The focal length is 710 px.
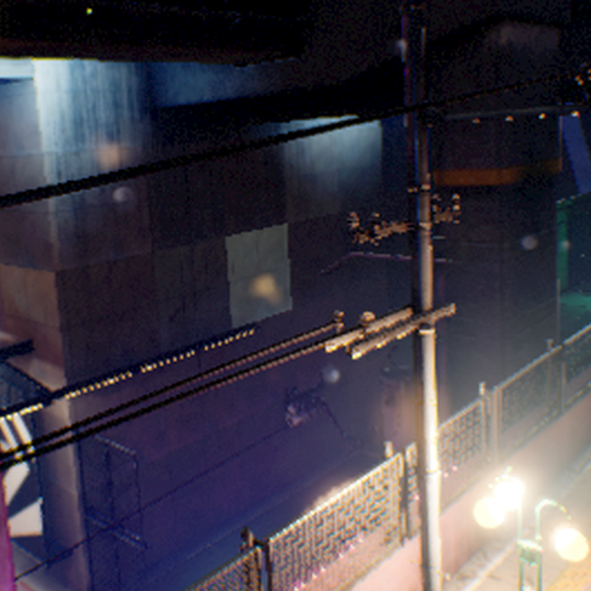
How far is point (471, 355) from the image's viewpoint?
15713mm

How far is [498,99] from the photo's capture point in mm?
14138

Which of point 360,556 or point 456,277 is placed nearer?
point 360,556

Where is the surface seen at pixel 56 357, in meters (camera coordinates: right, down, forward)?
(-6.30, 1.60, 18.22)

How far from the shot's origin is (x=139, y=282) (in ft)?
64.5

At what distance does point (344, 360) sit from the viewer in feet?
91.6

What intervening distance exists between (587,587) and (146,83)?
15214 millimetres

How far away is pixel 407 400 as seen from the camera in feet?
48.4

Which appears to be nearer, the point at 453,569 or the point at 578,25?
the point at 453,569

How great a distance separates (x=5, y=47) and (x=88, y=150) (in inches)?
269

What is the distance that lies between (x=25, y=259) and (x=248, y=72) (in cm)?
768

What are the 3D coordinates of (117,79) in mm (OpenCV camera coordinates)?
(-4821, -5835, 18239)

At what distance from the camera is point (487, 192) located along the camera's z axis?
14.7 m

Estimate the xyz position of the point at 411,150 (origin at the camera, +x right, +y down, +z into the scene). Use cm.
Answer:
(114, -151, 741)

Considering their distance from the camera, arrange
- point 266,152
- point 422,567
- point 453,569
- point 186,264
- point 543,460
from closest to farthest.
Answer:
point 422,567
point 453,569
point 543,460
point 186,264
point 266,152

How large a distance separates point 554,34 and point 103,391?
13917 millimetres

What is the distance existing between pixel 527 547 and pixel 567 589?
2.58 m

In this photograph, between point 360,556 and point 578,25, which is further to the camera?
point 578,25

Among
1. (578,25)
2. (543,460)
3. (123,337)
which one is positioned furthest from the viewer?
(578,25)

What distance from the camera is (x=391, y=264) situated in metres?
34.1

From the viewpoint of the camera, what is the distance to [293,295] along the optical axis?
2510 centimetres

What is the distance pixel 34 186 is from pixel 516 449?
1252 cm

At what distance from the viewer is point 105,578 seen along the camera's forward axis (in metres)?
20.0
